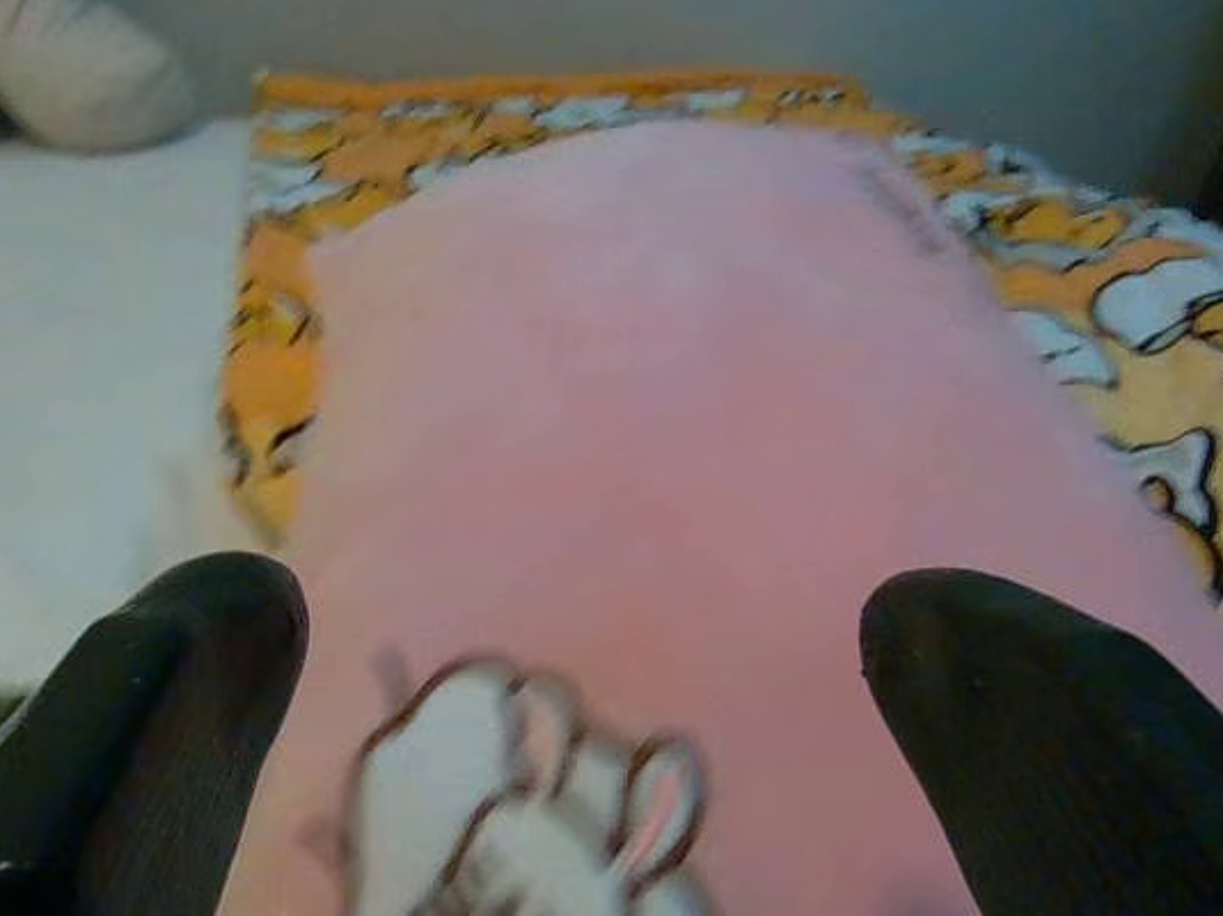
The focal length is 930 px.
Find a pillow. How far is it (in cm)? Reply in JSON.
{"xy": [76, 72], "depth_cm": 95.6}
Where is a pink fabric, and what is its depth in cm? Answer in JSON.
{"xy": [672, 385], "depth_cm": 21.9}
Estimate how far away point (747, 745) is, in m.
0.16
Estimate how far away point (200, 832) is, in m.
0.08
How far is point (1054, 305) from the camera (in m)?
0.63
